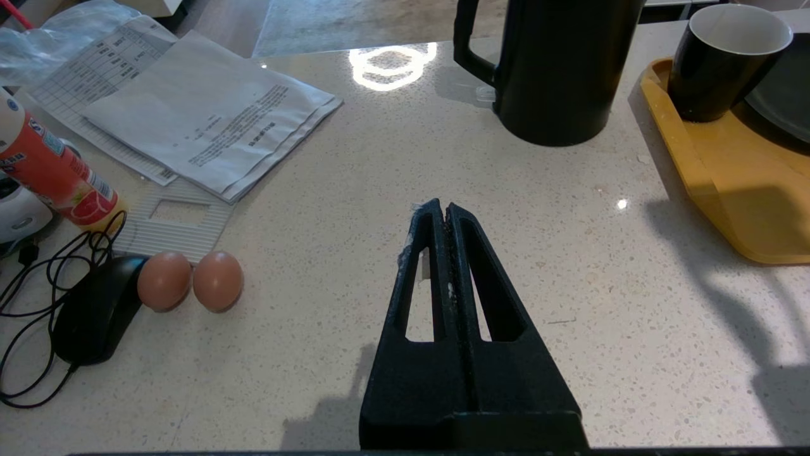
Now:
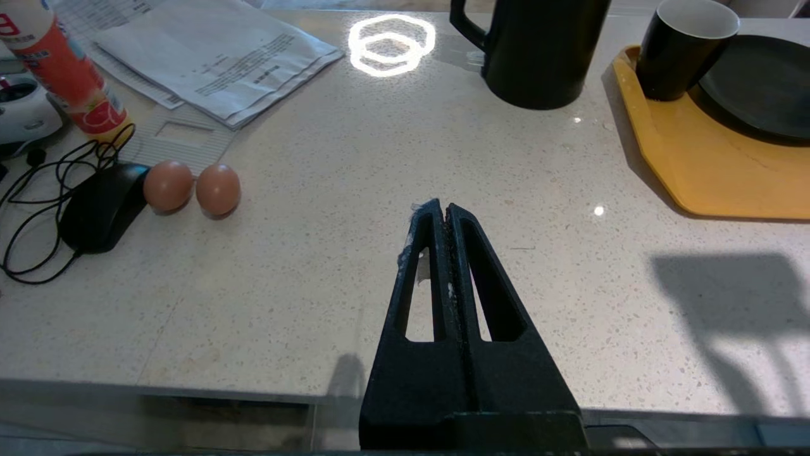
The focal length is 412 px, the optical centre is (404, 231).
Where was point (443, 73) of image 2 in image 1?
[452, 113]
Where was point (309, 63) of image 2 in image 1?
[306, 117]
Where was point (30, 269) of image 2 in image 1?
[25, 390]
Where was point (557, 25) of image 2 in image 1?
[578, 58]
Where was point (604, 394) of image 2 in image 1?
out of view
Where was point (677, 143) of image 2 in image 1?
[726, 173]
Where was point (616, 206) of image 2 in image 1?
[664, 258]
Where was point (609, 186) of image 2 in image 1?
[654, 233]
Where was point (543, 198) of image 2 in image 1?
[579, 256]
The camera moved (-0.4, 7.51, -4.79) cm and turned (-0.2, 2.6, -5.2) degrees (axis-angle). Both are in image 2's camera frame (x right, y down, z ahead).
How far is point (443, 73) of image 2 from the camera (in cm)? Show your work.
In image 1: (452, 113)
Lens distortion: small
Without the rotation = (452, 113) rotated by (0.2, -2.6, 5.2) degrees = (444, 116)
Shift in y = 116 − 73 = 43 px
Pixels from centre = 116 − 231 = -115 px
Depth = (focal length × move down − pixels from centre × move ahead) / shift = (412 × 7.51 − (-115) × (-4.79)) / 43 = (3094.12 − 550.85) / 43 = 2543.27 / 43 = 59.1 cm
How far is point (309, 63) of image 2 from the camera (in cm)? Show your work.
In image 1: (306, 117)
Lens distortion: small
Without the rotation = (306, 117) rotated by (0.2, -2.6, 5.2) degrees = (297, 105)
Shift in y = 105 − 63 = 42 px
Pixels from centre = 105 − 231 = -126 px
Depth = (focal length × move down − pixels from centre × move ahead) / shift = (412 × 7.51 − (-126) × (-4.79)) / 42 = (3094.12 − 603.54) / 42 = 2490.58 / 42 = 59.3 cm
